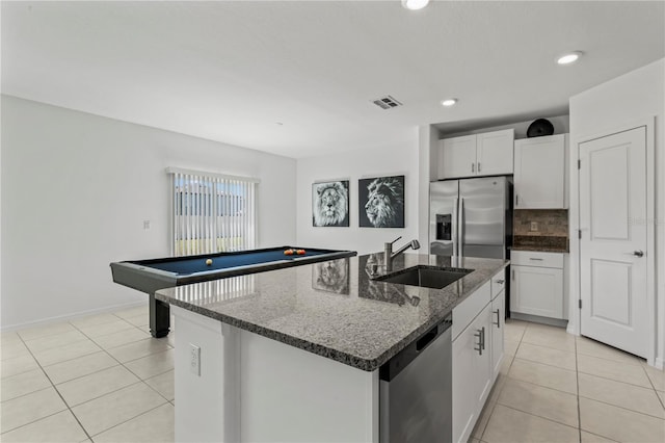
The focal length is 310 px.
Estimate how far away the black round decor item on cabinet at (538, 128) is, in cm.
382.6
